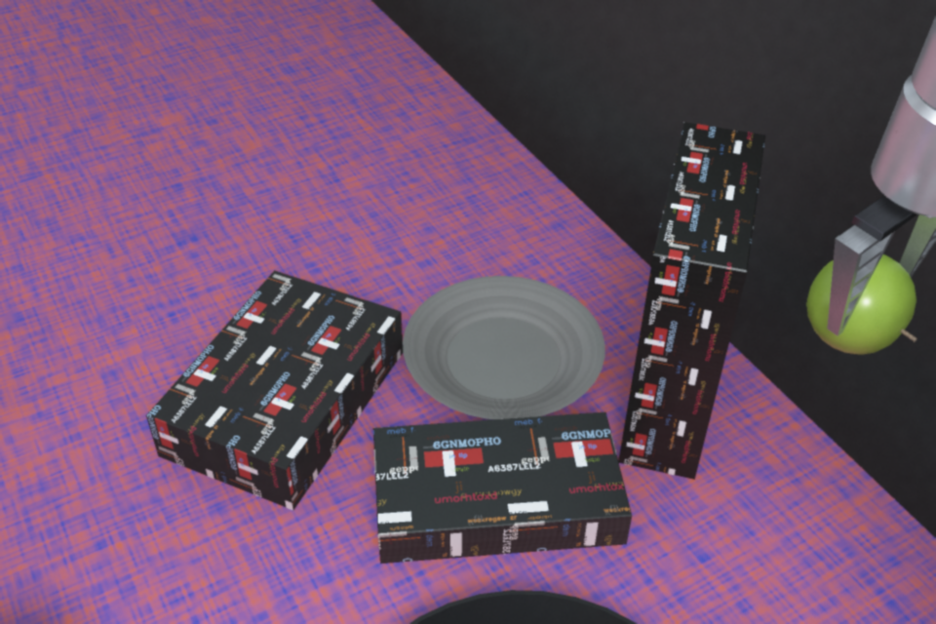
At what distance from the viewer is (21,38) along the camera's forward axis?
4.210 feet

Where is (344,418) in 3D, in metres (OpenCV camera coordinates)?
(-0.095, 0.083, 0.833)

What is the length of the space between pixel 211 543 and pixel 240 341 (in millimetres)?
162

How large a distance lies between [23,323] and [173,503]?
25.3 centimetres

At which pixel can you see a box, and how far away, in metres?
(278, 388), 0.815 metres

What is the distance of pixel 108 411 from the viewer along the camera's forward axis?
862 millimetres

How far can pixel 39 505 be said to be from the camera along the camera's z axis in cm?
79.6

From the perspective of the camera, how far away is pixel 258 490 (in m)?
0.796

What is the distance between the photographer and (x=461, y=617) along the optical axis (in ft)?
2.268

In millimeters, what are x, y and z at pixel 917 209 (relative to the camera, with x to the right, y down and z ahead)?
(240, -55, 574)

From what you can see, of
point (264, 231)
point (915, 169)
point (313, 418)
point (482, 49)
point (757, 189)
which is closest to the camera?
point (915, 169)

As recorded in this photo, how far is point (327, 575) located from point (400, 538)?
0.199 ft

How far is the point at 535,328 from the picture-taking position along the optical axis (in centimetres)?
93.0

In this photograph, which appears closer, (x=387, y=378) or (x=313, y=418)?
(x=313, y=418)

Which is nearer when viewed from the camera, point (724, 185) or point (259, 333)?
point (724, 185)

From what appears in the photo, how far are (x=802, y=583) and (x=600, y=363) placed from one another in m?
0.231

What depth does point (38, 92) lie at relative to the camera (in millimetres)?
1199

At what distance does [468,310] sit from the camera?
93.7 cm
